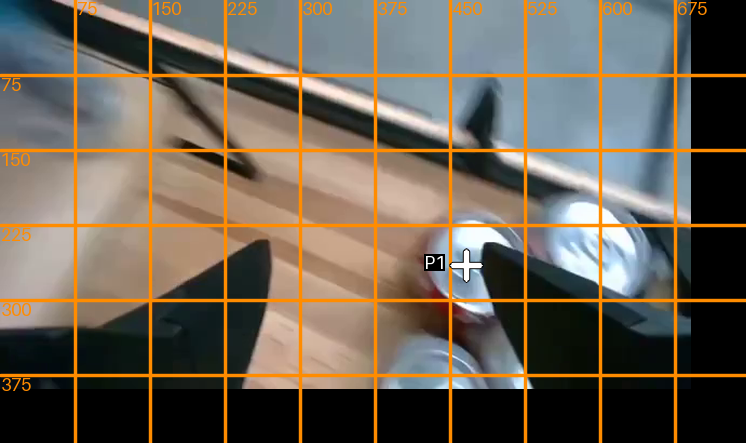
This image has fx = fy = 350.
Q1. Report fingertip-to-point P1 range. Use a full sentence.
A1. The straight-line distance between the gripper tips and point P1 is 10.4 centimeters.

